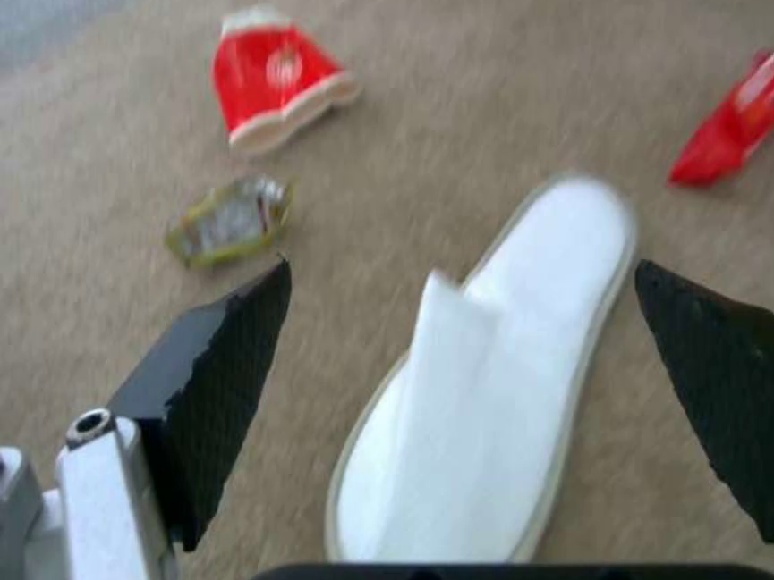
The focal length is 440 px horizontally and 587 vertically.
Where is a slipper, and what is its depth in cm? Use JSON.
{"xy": [448, 469], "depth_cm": 21.7}
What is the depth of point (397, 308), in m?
0.317
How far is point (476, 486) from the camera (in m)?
0.212
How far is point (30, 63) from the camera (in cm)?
68.9
